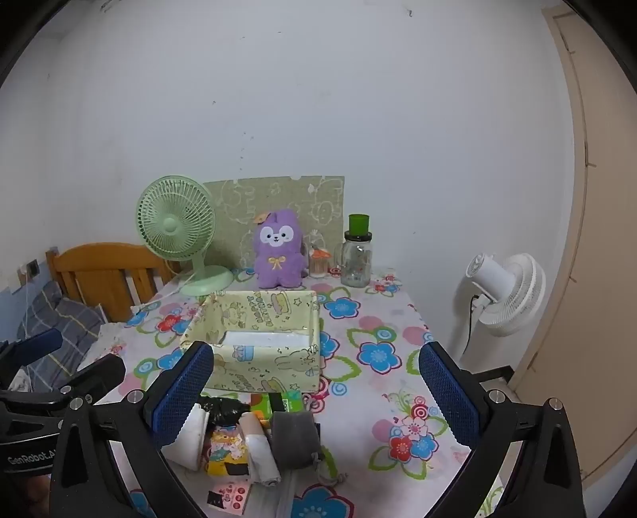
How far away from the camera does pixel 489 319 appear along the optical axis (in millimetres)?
619

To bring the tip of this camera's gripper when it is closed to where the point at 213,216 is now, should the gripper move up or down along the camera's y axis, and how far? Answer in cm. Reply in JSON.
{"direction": "up", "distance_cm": 16.8}

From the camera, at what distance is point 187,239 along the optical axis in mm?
516

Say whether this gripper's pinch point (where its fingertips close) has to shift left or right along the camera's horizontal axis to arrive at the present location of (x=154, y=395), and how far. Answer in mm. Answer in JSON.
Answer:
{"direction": "left", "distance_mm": 57}

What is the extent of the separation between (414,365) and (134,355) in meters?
0.542

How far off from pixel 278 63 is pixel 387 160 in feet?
1.458

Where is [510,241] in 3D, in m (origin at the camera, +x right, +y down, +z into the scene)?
(0.756, -0.122, 0.730)

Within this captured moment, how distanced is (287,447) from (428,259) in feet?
2.364

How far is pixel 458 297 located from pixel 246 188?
0.836 meters

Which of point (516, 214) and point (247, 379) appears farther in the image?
point (516, 214)

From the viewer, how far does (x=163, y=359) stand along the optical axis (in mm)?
383

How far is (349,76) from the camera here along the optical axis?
1.759 feet

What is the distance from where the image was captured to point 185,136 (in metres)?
0.598

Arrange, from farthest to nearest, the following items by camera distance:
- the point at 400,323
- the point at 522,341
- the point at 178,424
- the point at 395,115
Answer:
the point at 522,341 > the point at 395,115 > the point at 400,323 > the point at 178,424

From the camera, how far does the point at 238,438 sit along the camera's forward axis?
0.237m

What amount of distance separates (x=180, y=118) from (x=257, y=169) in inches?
12.99

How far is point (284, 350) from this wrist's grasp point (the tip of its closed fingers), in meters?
0.180

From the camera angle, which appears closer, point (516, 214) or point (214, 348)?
point (214, 348)

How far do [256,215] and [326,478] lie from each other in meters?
0.676

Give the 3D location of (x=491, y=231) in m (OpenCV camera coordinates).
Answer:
(0.634, -0.150, 0.718)

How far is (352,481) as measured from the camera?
207 mm

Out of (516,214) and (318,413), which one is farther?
(516,214)

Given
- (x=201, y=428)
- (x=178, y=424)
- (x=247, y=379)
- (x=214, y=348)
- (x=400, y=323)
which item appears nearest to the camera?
(x=178, y=424)

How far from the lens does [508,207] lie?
2.233 ft

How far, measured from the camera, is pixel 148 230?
49.1 centimetres

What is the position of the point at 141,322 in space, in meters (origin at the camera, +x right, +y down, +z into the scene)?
(-0.432, 0.121, 0.484)

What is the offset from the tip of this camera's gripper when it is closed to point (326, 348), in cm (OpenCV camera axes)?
(1.7, 10.2, 30.4)
